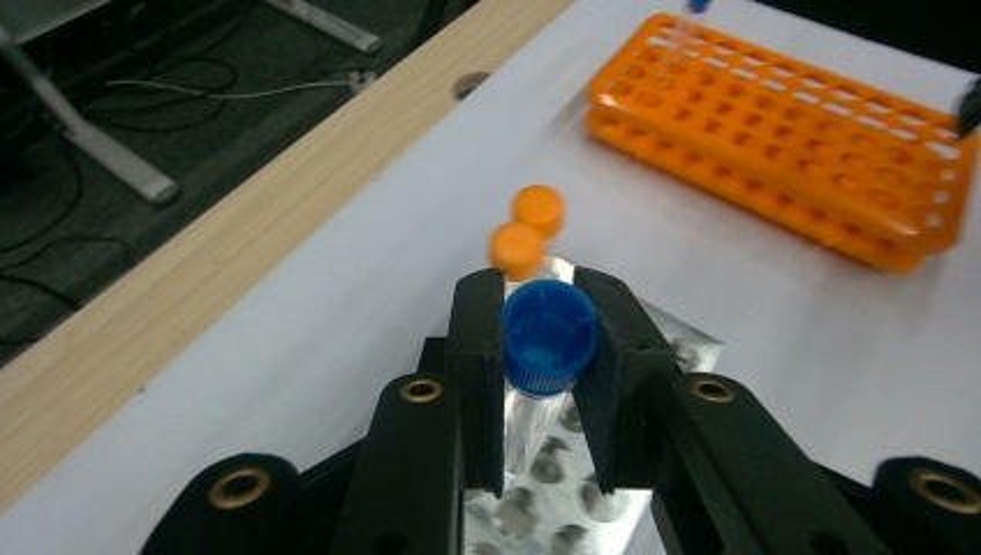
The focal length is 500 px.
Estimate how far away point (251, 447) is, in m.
0.269
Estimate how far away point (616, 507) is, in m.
0.188
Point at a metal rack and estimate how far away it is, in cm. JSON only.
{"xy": [579, 496], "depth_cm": 19.0}
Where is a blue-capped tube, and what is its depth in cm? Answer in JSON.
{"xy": [549, 338], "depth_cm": 9.4}
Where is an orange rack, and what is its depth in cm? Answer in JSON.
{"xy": [785, 132], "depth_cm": 33.7}
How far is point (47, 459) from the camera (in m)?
0.285
